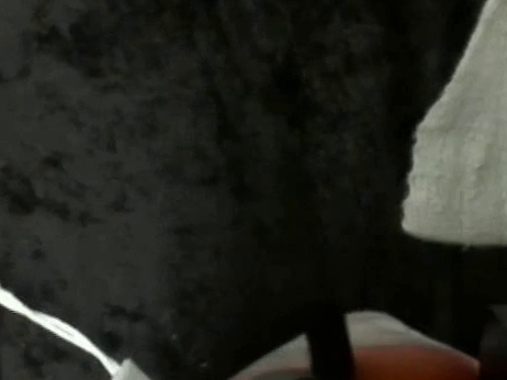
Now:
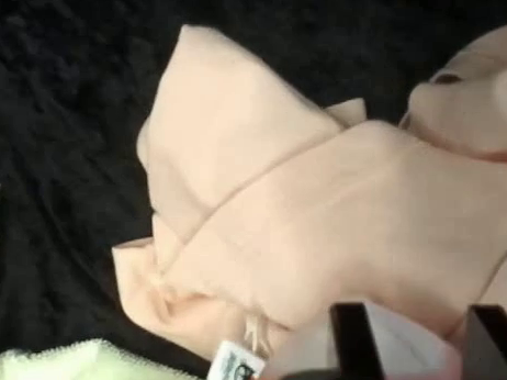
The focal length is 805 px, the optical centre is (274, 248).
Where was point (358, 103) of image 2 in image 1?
out of view
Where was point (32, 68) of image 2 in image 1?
out of view
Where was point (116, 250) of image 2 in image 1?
out of view
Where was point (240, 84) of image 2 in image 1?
out of view
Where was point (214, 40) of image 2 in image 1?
out of view
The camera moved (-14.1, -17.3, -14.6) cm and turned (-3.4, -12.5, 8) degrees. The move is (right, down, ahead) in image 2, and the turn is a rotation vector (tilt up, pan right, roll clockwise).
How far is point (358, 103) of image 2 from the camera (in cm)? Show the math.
Match in image 1: out of view, so can't triangulate
Depth by eye ≈ 30.1 cm
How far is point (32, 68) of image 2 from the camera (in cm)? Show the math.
Match in image 1: out of view, so can't triangulate
Depth by eye ≈ 32.5 cm
